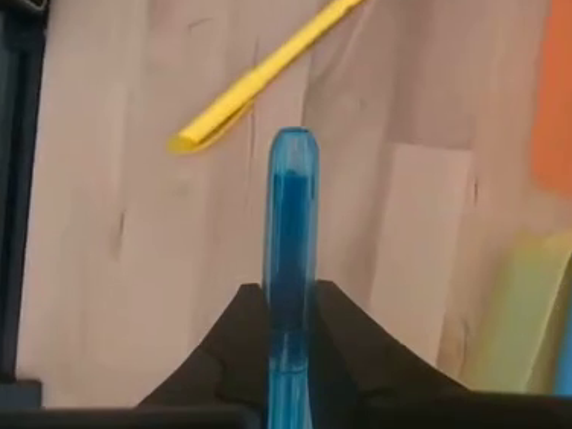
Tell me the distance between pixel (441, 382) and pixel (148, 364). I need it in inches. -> Roughly 9.6 in.
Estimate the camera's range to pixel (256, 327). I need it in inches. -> I'd estimate 3.2 in.
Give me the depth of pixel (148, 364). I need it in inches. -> I'd say 11.0 in.
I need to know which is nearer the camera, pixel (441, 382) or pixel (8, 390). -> Pretty sure it's pixel (441, 382).
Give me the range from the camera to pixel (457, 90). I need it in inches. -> The depth is 10.8 in.
